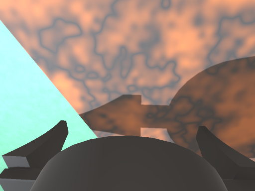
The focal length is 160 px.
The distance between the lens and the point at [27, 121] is 125.5 cm.
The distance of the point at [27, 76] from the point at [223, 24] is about 120.8 cm.
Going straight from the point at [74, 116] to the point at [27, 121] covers 40.0 cm.
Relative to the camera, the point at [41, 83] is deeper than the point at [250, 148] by 95.2 cm.
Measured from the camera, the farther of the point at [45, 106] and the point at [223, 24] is the point at [45, 106].
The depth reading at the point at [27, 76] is 105.4 cm.
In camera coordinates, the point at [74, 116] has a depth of 120.8 cm.
